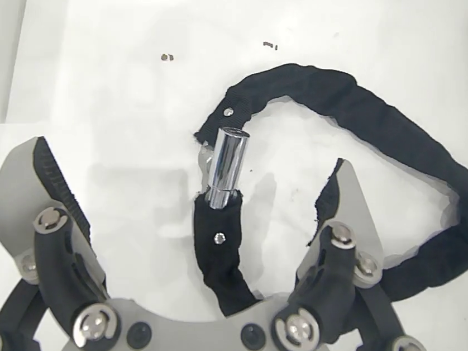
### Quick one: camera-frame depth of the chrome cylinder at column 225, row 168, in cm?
Approximately 15.5 cm.

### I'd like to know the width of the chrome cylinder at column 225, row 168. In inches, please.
Approximately 0.7 in.

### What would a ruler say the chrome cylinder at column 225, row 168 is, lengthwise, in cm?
Approximately 4.9 cm.

